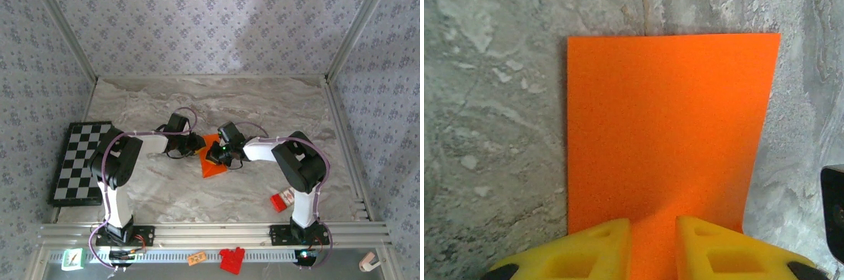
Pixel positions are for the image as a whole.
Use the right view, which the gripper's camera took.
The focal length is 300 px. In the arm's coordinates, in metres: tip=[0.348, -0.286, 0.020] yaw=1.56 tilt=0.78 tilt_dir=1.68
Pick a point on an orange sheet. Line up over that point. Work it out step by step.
Orange sheet: at (665, 127)
Spot straight below the gripper: (640, 225)
Offset right in the picture ~ 0.011 m
Offset up in the picture ~ 0.032 m
Picture right, in the arm's axes = (cos(yaw), sin(yaw)) = (cos(1.56), sin(1.56)) = (0.011, 1.000)
Picture up, in the arm's axes = (-sin(yaw), cos(yaw)) = (-1.000, 0.011)
Move = offset right * picture right + offset up * picture up = 0.011 * (0.011, 1.000) + 0.032 * (-1.000, 0.011) = (-0.032, 0.011) m
Target = tip + move = (0.348, -0.286) + (-0.032, 0.011) = (0.316, -0.275) m
Distance to move = sqrt((-0.032)**2 + 0.011**2) = 0.034 m
Lined up already (within 0.02 m)? 0.034 >= 0.02, so no
